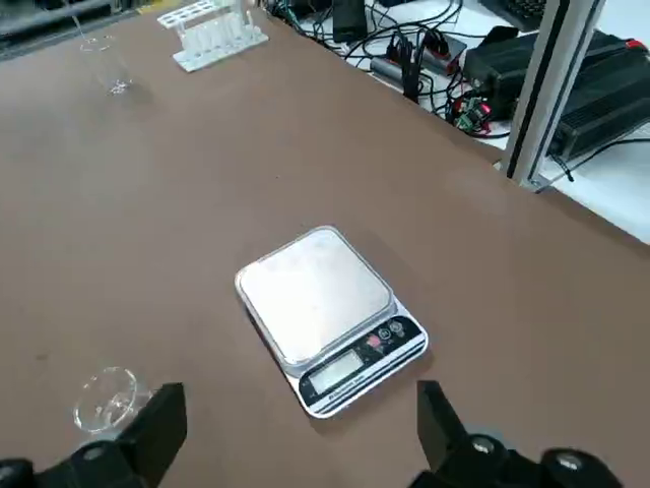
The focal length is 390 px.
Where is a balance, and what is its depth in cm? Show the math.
Pixel: (337, 330)
Opposite edges: (283, 247), (375, 385)
Apparent size = √((375 - 283)² + (385 - 247)²) = 166 px
True size ≈ 19.4 cm
Distance from the camera = focal length · true size / apparent size = 390 · 19.4 / 166 = 45.6 cm
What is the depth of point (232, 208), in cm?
60.2
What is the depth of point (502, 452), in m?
0.09
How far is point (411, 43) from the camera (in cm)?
73.8
